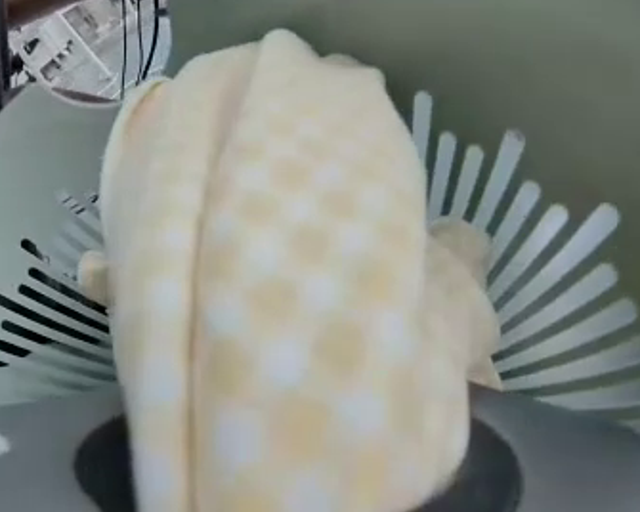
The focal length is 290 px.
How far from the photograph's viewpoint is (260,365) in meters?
0.061

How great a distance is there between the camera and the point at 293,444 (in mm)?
58

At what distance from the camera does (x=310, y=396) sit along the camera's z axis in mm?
60

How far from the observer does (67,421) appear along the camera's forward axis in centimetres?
5.3

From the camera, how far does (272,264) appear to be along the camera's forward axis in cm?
6.8

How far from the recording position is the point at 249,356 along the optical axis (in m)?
0.061

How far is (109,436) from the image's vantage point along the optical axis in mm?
57

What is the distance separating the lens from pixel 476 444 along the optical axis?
66mm

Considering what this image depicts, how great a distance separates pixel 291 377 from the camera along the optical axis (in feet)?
0.200

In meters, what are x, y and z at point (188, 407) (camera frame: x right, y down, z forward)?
(-0.030, 0.037, 0.061)
